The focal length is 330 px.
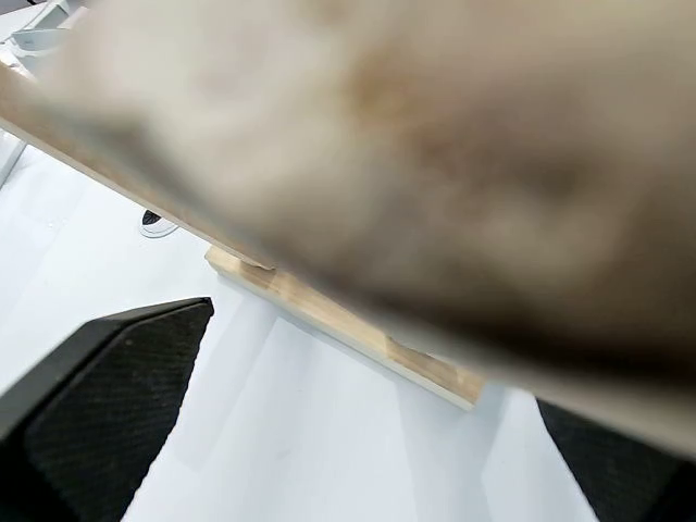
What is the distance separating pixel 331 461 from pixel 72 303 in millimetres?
300

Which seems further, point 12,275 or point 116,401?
point 12,275

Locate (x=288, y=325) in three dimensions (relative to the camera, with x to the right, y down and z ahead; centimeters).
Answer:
(-5.2, 3.2, 25.8)

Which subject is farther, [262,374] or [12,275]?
[12,275]

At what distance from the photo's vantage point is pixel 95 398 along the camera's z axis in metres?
0.055

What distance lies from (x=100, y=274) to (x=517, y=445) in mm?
390

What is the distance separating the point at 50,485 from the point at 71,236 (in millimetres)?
429

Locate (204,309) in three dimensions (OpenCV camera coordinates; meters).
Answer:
(-0.042, 0.007, 0.093)

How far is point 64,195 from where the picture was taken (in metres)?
0.408

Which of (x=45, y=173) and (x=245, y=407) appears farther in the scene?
(x=45, y=173)

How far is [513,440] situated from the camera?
19.2 cm

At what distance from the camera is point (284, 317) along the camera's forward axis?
0.263m

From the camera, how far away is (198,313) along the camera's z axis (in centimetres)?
9.0

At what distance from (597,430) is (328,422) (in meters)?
0.178

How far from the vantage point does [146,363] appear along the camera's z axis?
0.068 m

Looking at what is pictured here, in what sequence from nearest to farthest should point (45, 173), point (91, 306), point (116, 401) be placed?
point (116, 401)
point (91, 306)
point (45, 173)

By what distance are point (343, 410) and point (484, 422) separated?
0.089 m

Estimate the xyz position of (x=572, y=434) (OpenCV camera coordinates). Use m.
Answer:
(0.049, 0.034, 0.074)

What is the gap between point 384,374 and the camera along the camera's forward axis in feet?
0.739

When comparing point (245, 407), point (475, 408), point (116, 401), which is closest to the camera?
point (116, 401)

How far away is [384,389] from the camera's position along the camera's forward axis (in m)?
0.221

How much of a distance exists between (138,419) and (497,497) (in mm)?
192

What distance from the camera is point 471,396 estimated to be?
0.205 meters
